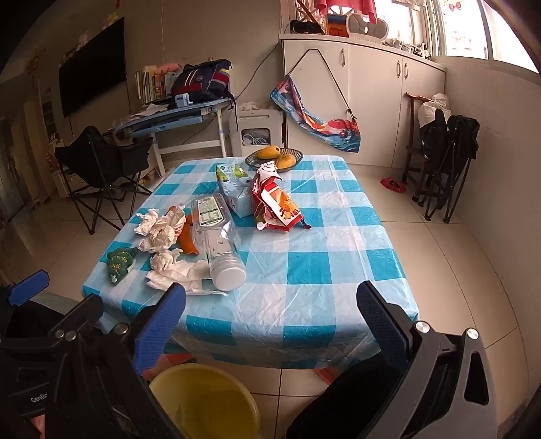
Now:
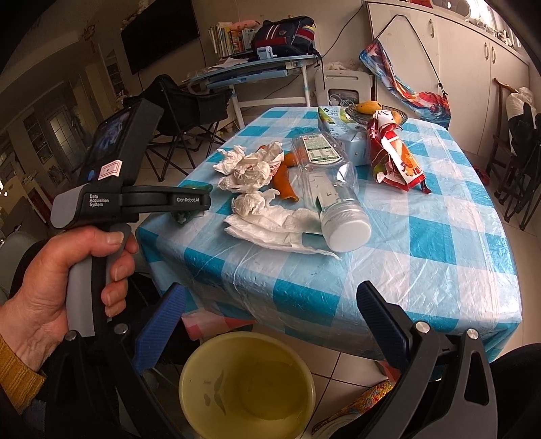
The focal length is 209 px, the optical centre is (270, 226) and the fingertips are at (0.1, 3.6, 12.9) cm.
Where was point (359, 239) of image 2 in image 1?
[237, 280]
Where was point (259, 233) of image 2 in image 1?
[171, 284]
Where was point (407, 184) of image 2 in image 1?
[287, 226]
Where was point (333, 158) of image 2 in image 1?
[217, 220]
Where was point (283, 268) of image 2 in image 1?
[190, 307]
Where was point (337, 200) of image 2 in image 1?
[218, 254]
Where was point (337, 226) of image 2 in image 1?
[218, 273]
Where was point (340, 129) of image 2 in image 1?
[232, 185]
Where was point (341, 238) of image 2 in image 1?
[223, 281]
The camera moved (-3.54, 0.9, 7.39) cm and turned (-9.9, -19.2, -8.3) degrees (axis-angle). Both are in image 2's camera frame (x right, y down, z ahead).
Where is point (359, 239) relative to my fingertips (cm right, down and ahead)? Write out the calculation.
Match in image 1: (237, 280)
Lens distortion: too large to triangulate
Depth ≈ 15.6 cm
Right of the camera ≈ 7.1 cm
Down from the camera ≈ 1.1 cm
Offset = (right, down, depth) - fingertips = (7.1, 1.1, 15.6) - (0.1, 3.6, 12.9) = (7.0, -2.5, 2.7) cm
Between the fingers? no
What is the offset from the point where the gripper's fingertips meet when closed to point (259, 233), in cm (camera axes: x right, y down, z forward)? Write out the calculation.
Match in image 1: (171, 284)
Lens distortion: too large to triangulate
Depth ≈ 20.3 cm
Right of the camera = (x - centre x) × depth / focal length = (259 - 270) × 20.3 / 209 = -1.1 cm
Down from the camera = (y - centre y) × depth / focal length = (233 - 226) × 20.3 / 209 = 0.7 cm
Offset = (right, down, depth) - fingertips = (-1.1, 0.7, 20.3) - (0.1, 3.6, 12.9) = (-1.2, -2.9, 7.4) cm
Between the fingers? no
